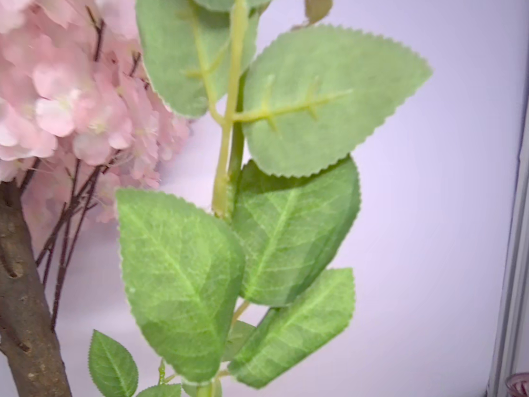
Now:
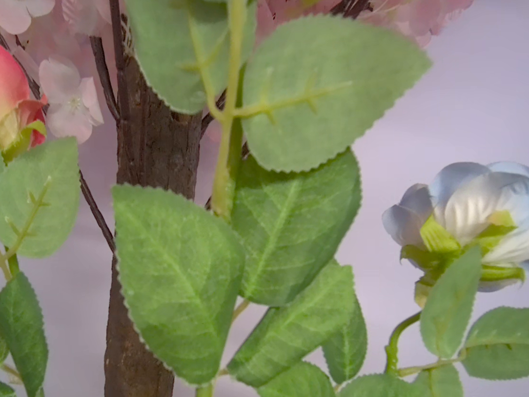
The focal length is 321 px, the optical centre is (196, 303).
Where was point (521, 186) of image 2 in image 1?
hidden
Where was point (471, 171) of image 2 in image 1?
hidden
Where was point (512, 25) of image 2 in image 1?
hidden
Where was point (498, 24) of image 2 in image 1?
hidden
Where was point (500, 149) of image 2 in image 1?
hidden
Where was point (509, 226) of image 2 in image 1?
hidden
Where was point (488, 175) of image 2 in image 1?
hidden
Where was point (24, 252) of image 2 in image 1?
out of view
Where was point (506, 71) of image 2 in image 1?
hidden
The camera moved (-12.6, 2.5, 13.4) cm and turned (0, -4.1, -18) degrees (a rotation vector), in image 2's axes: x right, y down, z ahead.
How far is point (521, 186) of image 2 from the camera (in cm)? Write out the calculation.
In image 1: hidden, so can't triangulate
Depth ≈ 16.7 cm
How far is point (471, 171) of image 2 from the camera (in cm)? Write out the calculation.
In image 1: hidden, so can't triangulate
Depth ≈ 18.2 cm
